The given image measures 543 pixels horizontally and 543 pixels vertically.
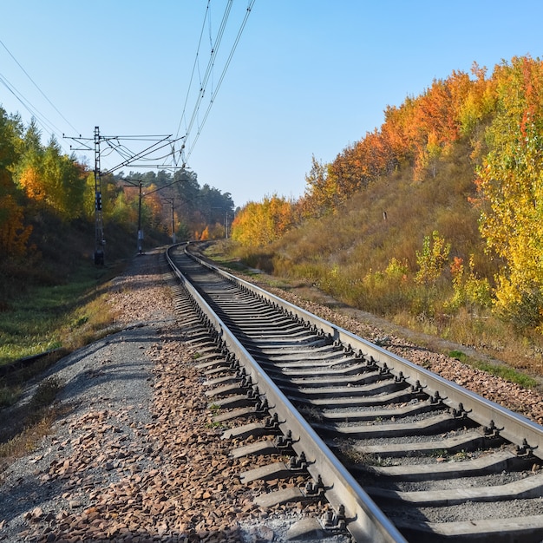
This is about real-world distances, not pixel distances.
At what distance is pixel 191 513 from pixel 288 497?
0.65 metres

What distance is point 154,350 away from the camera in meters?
8.84

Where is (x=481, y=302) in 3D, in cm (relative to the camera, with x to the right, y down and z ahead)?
(456, 67, 1170)

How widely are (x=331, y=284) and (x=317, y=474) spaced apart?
14191 millimetres

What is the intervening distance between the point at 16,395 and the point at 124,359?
195 centimetres

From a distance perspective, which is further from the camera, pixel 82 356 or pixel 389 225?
pixel 389 225

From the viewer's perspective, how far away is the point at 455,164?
35.9 meters

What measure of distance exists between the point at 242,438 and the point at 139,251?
46724mm

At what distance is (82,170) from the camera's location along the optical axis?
76.5 m

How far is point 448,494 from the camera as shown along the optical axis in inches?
142

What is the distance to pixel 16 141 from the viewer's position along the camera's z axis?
41469mm

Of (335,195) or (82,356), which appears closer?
(82,356)

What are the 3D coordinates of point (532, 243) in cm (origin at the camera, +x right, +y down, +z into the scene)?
(440, -48, 911)

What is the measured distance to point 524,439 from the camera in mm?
4297

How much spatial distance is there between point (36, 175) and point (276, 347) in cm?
3967

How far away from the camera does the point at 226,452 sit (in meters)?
4.60

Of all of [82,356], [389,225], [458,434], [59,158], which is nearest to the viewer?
[458,434]

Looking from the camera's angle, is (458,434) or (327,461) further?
(458,434)

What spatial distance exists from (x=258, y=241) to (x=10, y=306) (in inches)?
1452

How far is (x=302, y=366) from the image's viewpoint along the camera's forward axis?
7199mm

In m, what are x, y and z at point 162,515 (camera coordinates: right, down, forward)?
(-0.73, 1.63, 3.59)

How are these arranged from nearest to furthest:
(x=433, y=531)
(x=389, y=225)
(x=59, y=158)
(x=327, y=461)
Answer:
(x=433, y=531), (x=327, y=461), (x=389, y=225), (x=59, y=158)

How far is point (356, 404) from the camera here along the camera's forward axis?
18.4 feet
